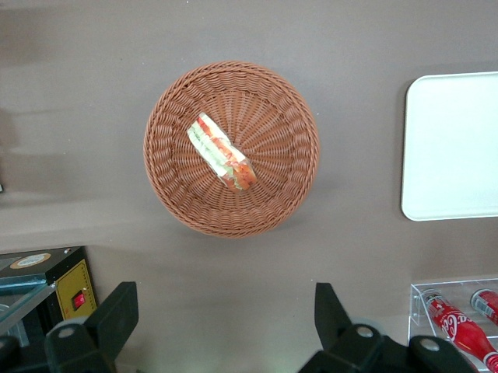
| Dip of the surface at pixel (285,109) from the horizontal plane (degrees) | 45 |
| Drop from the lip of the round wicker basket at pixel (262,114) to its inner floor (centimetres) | 4.7 |
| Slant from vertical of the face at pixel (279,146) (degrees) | 85 |
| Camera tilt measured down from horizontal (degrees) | 79 |
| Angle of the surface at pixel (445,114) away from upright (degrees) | 90 |
